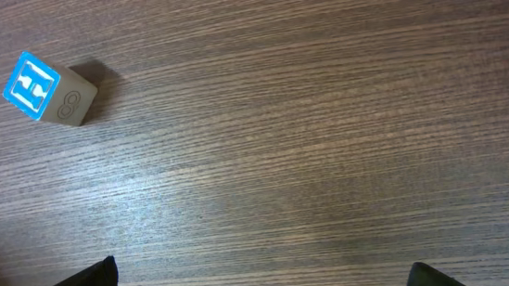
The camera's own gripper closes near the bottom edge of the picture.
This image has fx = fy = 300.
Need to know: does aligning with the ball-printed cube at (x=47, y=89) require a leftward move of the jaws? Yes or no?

Yes

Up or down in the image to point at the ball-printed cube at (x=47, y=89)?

Up

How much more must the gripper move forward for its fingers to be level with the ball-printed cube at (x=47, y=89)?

10.3 centimeters

